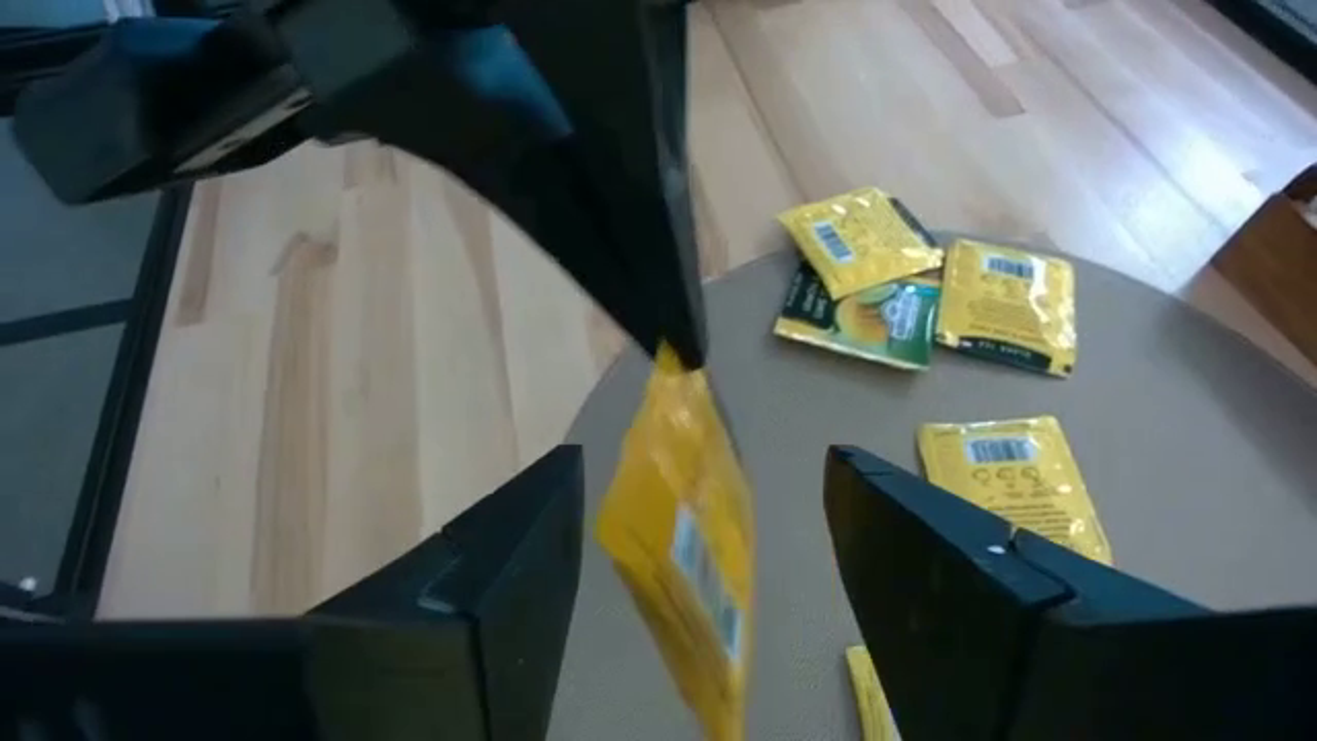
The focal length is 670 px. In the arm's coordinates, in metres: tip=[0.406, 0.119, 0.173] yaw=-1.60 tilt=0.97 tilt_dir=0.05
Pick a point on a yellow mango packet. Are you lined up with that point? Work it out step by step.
Yellow mango packet: at (673, 527)
Going straight down, the gripper lands at: (734, 679)
Gap right in the picture ≈ -0.008 m
Gap up in the picture ≈ -0.008 m (measured in the arm's xy plane; from this camera angle, the point appears above the landing spot)
Picture right, in the arm's axes = (cos(yaw), sin(yaw)) = (cos(-1.60), sin(-1.60)) = (-0.029, -1.000)
Picture up, in the arm's axes = (-sin(yaw), cos(yaw)) = (1.000, -0.029)
Move = gap right × picture right + gap up × picture up = -0.008 × (-0.029, -1.000) + (-0.008) × (1.000, -0.029) = (-0.008, 0.008) m
New position = tip + move = (0.406, 0.119) + (-0.008, 0.008) = (0.398, 0.127) m
Distance to move = √((-0.008)² + 0.008²) = 0.011 m
Lined up (within 0.02 m)? 0.011 < 0.02, so yes
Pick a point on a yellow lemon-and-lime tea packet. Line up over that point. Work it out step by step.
Yellow lemon-and-lime tea packet: at (867, 245)
Going straight down, the gripper lands at: (734, 679)
Gap right in the picture ≈ 0.086 m
Gap up in the picture ≈ 0.212 m
Picture right, in the arm's axes = (cos(yaw), sin(yaw)) = (cos(-1.60), sin(-1.60)) = (-0.029, -1.000)
Picture up, in the arm's axes = (-sin(yaw), cos(yaw)) = (1.000, -0.029)
Move = gap right × picture right + gap up × picture up = 0.086 × (-0.029, -1.000) + 0.212 × (1.000, -0.029) = (0.210, -0.092) m
New position = tip + move = (0.406, 0.119) + (0.210, -0.092) = (0.616, 0.027) m
Distance to move = √(0.210² + (-0.092)²) = 0.229 m
Lined up already (within 0.02 m)? 0.229 ≥ 0.02, so no
